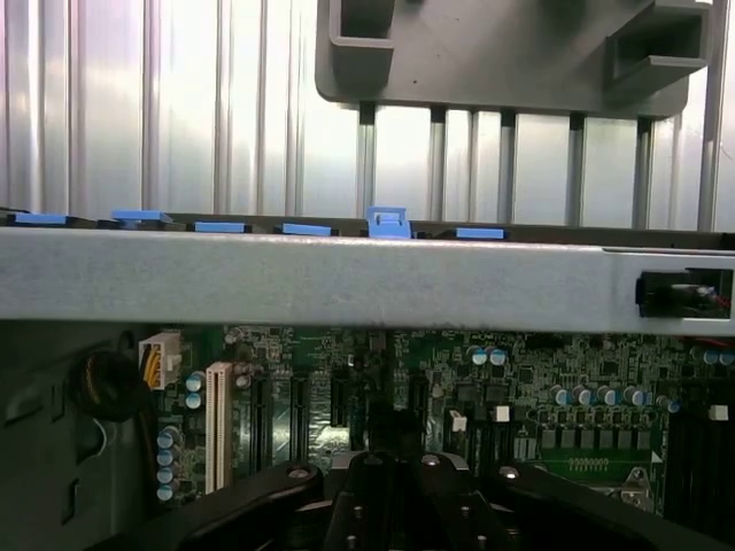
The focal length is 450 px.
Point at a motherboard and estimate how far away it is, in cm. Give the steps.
Pixel: (580, 406)
Opposite edges: (158, 415), (668, 423)
Size in the image = sqrt((668 - 158)^2 + (423 - 415)^2) = 510 px
True size: about 27.3 cm
Distance = focal length * true size / size in the image = 450 * 27.3 / 510 = 24.1 cm
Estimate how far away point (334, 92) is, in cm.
24.3
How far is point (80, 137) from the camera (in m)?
0.239
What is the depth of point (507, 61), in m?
0.245
